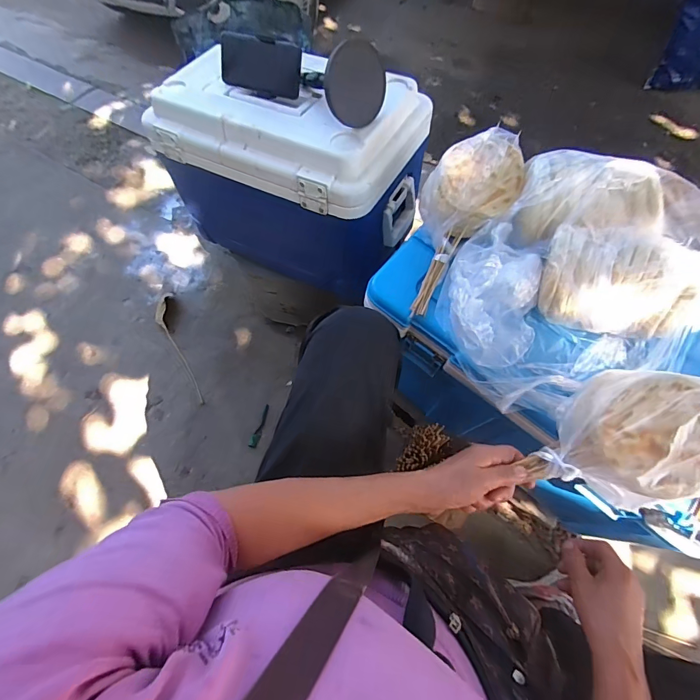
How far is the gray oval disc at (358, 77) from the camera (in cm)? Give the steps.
Edges: (354, 37), (354, 128)
Actual size ≈ 14.0 cm
Size in pixels = 128 − 37 = 91 px
Focal length ≈ 390 px
Depth = focal length × actual size ÷ size in pixels = 390 × 14.0 ÷ 91 = 60.0 cm
